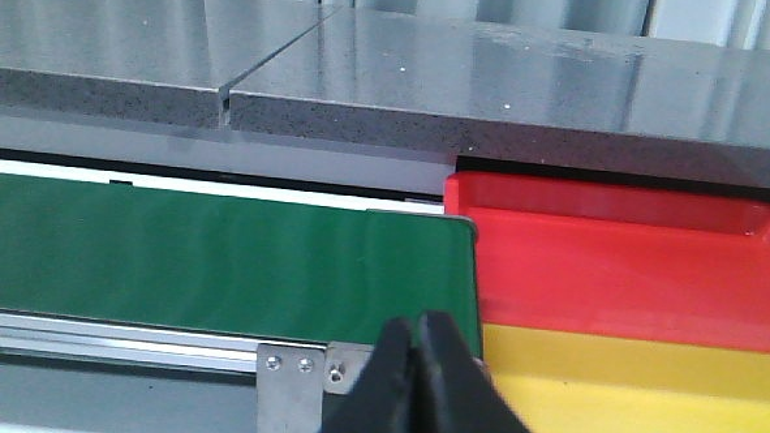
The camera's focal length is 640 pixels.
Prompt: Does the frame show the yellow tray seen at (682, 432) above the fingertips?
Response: No.

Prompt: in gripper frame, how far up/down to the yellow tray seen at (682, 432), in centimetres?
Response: 18.9 centimetres down.

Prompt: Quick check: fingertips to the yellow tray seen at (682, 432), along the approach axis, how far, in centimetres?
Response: 20.1 centimetres.

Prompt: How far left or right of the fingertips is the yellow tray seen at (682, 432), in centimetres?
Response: 14.9 centimetres to the right.

